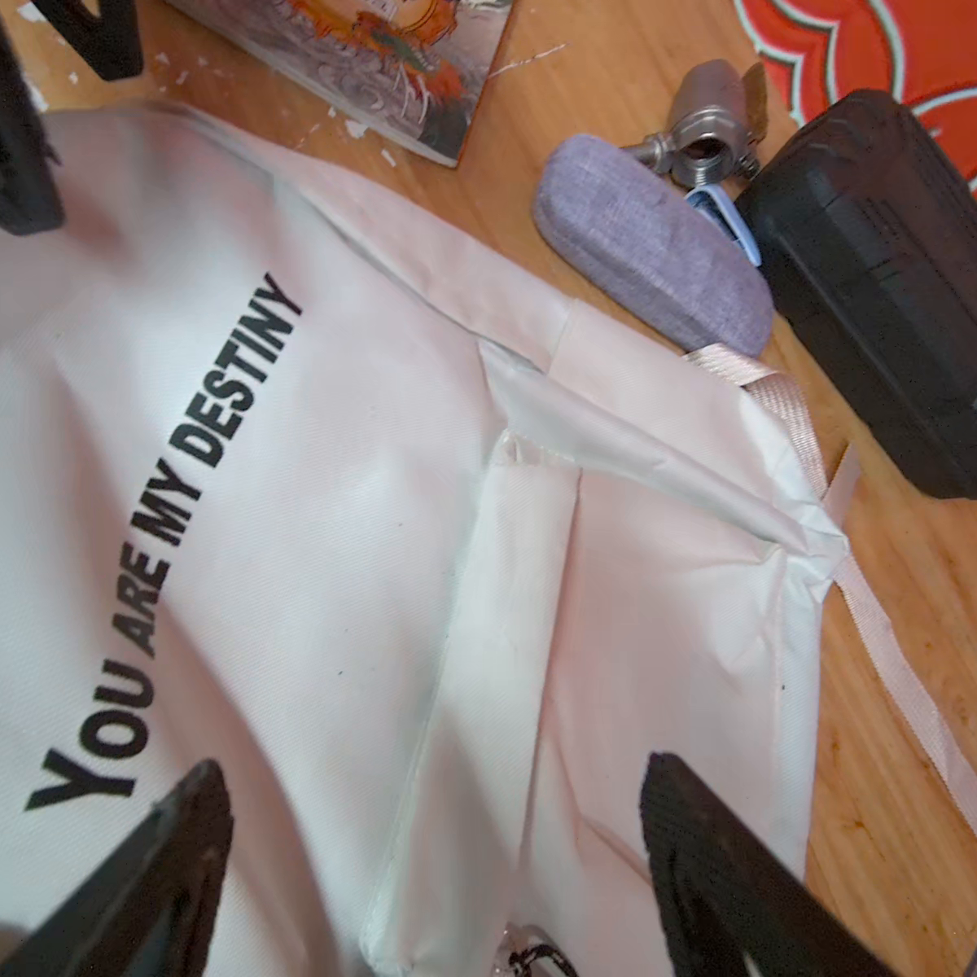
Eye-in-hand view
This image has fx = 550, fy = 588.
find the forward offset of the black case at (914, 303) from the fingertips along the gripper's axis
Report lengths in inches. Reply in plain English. Still 10 inches.
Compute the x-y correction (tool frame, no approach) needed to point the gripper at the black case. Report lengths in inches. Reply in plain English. Move 11 inches right and 1 inch up to align with the black case.
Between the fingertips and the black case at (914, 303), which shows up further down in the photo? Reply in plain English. The fingertips are further down in the photo.
